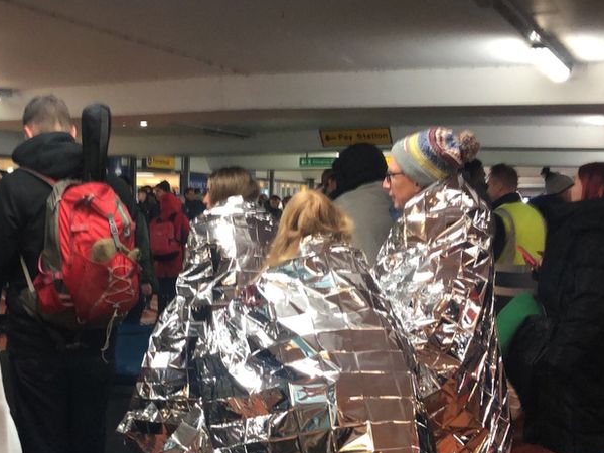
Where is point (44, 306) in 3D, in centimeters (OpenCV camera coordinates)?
(-85, 26, 207)

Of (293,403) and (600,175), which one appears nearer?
(293,403)

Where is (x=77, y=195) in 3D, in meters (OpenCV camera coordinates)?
(-0.76, -0.10, 2.14)

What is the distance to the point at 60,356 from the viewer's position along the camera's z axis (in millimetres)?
2189

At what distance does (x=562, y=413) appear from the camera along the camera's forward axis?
2.95 metres

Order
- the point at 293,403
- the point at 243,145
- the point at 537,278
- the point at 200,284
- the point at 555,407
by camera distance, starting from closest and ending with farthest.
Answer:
the point at 293,403 → the point at 200,284 → the point at 555,407 → the point at 537,278 → the point at 243,145

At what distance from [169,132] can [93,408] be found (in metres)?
10.9

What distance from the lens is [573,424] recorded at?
2.94 metres

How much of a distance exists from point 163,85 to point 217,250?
526 centimetres

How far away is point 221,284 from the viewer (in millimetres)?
2025

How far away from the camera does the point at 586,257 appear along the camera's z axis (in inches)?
112

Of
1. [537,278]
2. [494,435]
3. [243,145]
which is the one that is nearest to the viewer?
[494,435]

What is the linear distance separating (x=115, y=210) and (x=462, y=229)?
44.7 inches

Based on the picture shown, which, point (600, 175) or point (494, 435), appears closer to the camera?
point (494, 435)

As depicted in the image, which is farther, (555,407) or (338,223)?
(555,407)

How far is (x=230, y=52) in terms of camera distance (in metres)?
5.73

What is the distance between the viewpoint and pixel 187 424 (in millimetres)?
1566

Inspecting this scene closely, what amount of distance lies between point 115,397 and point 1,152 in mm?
10498

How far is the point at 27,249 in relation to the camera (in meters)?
2.16

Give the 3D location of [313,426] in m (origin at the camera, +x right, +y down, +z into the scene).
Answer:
(0.02, 0.40, 1.31)

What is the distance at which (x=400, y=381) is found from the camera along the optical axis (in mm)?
1357

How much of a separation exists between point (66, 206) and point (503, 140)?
9.41 meters

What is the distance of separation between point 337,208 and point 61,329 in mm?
1029
